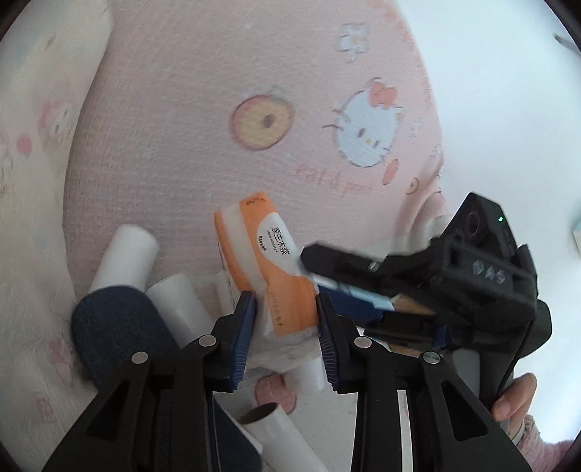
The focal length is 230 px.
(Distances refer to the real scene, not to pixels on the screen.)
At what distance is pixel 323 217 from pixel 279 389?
9.77 inches

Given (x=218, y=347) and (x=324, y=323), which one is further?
(x=324, y=323)

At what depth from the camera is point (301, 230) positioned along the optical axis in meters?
0.332

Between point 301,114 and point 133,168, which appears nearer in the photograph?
point 133,168

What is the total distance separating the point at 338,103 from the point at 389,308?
0.230 meters

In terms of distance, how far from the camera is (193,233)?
21.6 cm

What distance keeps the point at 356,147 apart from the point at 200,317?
0.294 m

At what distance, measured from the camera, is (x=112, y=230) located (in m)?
0.156

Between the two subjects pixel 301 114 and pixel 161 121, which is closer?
pixel 161 121

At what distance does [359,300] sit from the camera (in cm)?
13.6

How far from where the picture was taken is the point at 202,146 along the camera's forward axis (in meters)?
0.177

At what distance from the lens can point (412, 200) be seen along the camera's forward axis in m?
0.620

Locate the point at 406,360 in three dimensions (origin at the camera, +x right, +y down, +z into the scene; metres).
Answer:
(0.044, 0.047, 0.070)

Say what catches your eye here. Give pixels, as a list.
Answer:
- orange-and-white tissue pack [263, 252]

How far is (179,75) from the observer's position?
12.8cm

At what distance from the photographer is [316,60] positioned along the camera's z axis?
0.607 ft

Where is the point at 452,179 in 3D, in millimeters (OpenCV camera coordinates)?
(571, -200, 654)

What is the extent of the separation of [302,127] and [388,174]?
0.277m
